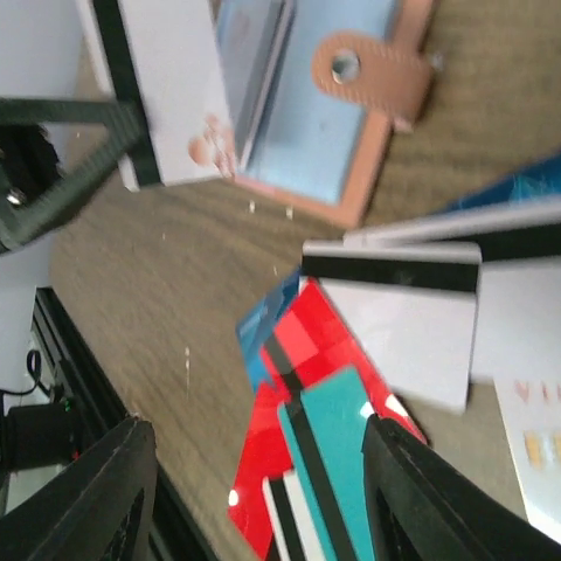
The left/right gap between the gripper fingers and the overhanging white card at column 406, row 298 measures 5 cm right.
Compared with the jaws, the red VIP card at column 312, row 345 is off to the right.
